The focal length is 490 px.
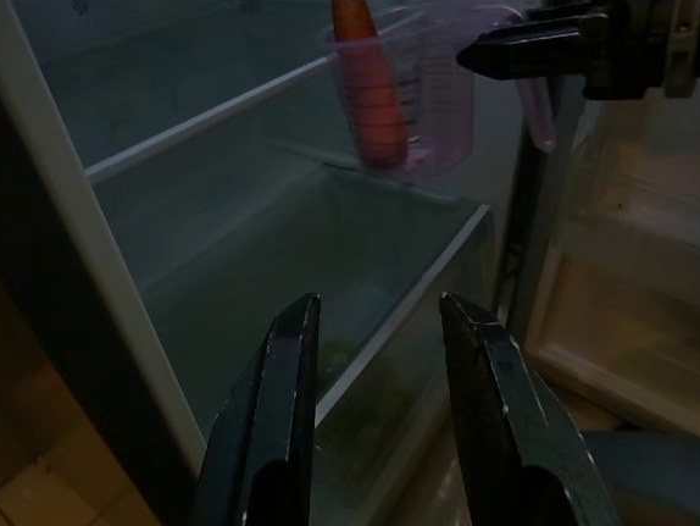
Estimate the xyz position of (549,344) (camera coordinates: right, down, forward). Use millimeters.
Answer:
(274, 112, 670)

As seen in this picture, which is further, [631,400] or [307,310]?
[631,400]

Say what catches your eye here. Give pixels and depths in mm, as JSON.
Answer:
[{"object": "cup", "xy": [412, 93], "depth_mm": 335}]

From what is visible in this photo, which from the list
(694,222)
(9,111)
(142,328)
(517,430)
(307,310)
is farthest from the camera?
(694,222)

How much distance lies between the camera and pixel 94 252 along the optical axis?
0.179m

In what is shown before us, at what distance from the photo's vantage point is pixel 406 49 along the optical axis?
0.317 m

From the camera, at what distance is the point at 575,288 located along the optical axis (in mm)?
596

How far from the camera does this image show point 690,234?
482mm

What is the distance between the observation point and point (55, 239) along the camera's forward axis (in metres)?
0.170

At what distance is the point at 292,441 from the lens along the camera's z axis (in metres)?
0.070

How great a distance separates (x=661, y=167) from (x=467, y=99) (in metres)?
0.260

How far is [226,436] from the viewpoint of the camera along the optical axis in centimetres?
7.2

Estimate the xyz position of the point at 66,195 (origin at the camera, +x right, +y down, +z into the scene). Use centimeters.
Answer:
(-9.7, -2.3, 16.5)

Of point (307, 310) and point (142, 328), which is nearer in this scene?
point (307, 310)

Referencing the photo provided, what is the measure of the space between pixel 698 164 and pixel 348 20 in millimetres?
362

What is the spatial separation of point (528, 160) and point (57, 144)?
1.627 ft

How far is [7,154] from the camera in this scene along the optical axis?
151mm

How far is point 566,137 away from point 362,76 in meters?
0.276
